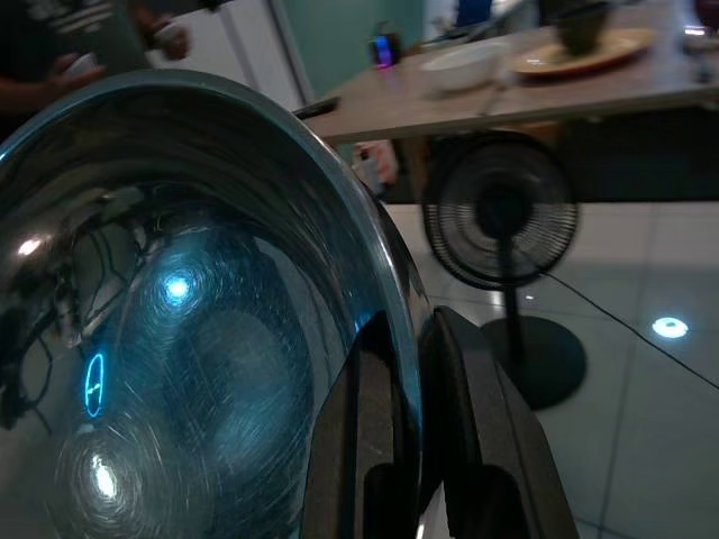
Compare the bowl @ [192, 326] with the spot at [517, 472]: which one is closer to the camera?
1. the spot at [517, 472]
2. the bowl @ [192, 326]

1. the spot at [517, 472]

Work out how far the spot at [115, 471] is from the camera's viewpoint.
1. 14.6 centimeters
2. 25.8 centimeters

1. 14.6 centimeters

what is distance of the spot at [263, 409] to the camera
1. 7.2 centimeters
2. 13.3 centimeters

2. 13.3 centimeters

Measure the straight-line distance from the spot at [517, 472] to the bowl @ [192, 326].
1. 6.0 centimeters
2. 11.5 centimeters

2. 11.5 centimeters

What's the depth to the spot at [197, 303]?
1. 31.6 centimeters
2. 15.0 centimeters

2. 15.0 centimeters

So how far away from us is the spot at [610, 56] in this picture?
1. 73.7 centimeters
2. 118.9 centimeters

1. 73.7 centimeters

